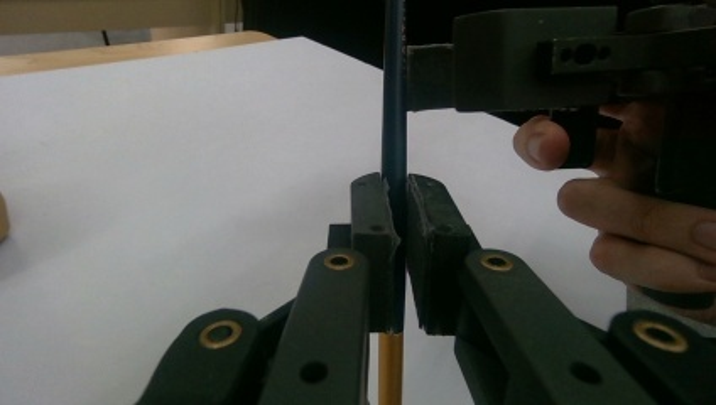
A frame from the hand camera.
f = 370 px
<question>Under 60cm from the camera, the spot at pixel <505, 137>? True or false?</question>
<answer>true</answer>
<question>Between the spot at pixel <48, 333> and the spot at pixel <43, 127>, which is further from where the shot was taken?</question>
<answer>spot at pixel <43, 127></answer>
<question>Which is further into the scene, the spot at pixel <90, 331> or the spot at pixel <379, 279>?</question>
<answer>spot at pixel <90, 331></answer>
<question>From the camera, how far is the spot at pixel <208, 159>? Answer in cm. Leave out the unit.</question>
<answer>28.0</answer>
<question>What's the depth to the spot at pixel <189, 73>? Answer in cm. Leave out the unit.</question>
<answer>39.4</answer>
